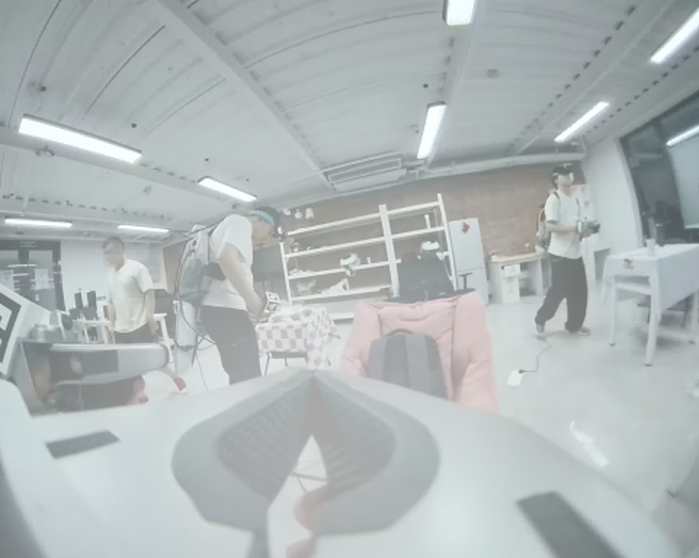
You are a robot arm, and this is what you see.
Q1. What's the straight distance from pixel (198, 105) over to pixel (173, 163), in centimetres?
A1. 125 cm

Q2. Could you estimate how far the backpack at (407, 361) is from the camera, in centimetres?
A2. 79 cm

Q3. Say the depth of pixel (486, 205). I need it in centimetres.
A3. 390 cm

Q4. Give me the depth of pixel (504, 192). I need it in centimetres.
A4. 381 cm

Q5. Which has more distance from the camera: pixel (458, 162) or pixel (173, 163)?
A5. pixel (458, 162)

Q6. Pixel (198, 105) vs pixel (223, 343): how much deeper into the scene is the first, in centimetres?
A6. 42 cm

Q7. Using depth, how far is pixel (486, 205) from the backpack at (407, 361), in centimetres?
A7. 431 cm

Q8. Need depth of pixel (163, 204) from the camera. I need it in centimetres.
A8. 327 cm

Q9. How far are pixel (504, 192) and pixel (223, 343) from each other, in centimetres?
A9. 510 cm

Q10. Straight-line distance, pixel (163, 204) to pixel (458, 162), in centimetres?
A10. 583 cm

